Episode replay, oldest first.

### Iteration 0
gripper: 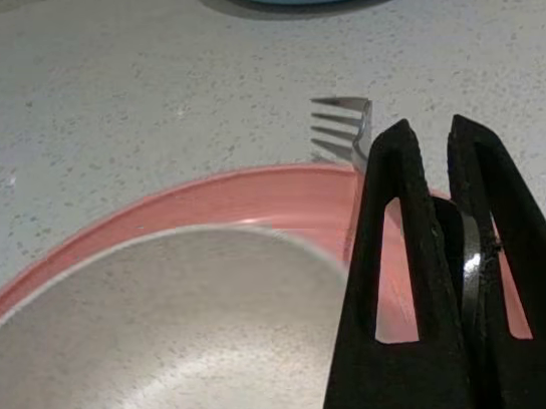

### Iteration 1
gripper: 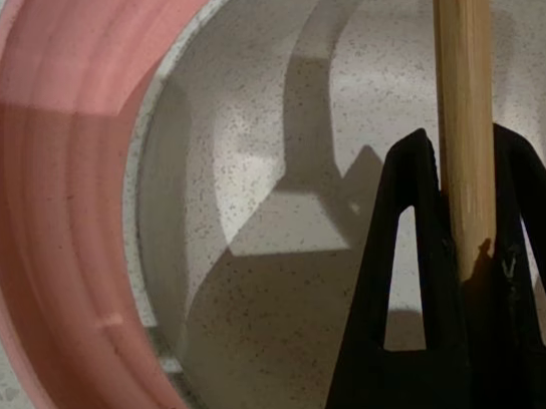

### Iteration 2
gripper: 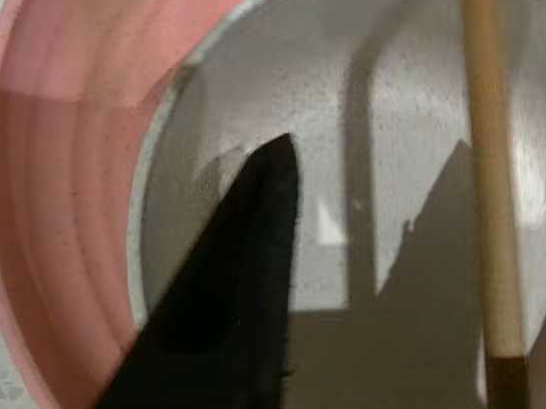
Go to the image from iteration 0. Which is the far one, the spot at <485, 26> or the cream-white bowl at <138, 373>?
the spot at <485, 26>
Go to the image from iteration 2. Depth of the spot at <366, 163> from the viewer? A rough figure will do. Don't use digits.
sixteen centimetres
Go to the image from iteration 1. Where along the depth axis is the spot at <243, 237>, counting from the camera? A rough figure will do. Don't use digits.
sixteen centimetres
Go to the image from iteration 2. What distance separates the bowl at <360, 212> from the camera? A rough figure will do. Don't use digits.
sixteen centimetres
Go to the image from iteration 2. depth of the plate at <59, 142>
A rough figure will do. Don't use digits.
fifteen centimetres
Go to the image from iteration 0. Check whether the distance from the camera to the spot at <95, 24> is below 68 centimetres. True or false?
true
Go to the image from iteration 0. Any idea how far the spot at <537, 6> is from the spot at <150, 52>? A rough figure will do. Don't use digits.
twenty-two centimetres
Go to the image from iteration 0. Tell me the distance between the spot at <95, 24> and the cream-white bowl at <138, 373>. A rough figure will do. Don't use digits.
twenty-eight centimetres
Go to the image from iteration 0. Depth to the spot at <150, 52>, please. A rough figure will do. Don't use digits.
thirty-nine centimetres
